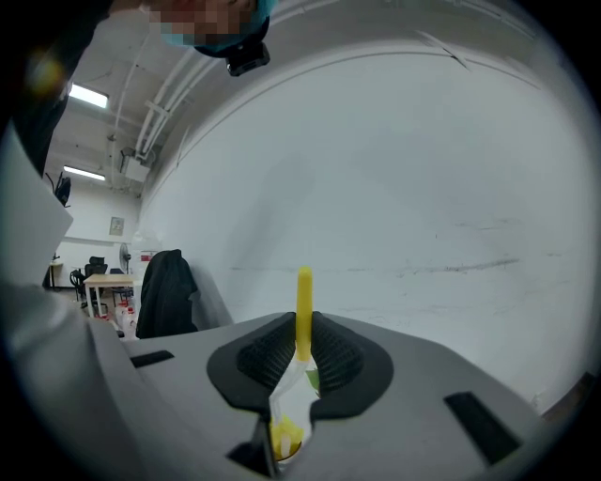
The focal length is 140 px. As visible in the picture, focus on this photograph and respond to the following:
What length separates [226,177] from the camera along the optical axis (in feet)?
2.21

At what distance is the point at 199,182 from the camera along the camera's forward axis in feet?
2.70

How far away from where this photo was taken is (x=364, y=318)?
1.138 feet

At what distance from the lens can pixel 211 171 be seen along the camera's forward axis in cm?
76.4

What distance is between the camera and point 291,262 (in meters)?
0.46

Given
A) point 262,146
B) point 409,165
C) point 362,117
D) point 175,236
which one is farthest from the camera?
point 175,236

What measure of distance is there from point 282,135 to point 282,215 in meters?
0.38

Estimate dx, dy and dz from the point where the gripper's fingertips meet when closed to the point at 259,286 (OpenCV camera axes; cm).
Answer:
(-15.4, 11.6, 39.6)

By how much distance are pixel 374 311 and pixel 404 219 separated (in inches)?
10.28

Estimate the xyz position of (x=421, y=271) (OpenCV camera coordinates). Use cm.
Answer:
(30.4, 8.0, 30.0)

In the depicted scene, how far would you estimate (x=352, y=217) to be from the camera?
1.286 feet

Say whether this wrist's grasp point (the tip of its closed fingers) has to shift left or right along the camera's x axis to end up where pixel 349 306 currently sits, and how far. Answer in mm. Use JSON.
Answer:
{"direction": "right", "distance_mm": 139}

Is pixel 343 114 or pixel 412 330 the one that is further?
pixel 343 114

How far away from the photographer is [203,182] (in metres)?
0.79

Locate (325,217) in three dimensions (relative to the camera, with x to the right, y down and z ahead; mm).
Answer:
(68, -71, 426)

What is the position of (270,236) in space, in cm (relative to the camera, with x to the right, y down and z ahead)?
(-11.5, -1.6, 50.3)

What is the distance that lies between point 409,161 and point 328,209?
295mm

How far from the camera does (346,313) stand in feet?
1.21

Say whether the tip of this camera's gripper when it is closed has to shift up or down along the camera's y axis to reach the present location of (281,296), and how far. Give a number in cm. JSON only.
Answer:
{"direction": "down", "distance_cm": 13.6}

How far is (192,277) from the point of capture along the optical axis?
0.67 meters

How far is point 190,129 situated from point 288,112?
5.742 feet

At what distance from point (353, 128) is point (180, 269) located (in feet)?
3.17

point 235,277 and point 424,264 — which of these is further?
point 235,277

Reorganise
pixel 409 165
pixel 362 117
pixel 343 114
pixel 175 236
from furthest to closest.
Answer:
pixel 175 236 → pixel 343 114 → pixel 362 117 → pixel 409 165

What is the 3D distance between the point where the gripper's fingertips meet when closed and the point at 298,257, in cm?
34.3

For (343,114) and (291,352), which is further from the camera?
(343,114)

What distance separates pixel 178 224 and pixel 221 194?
23.75 inches
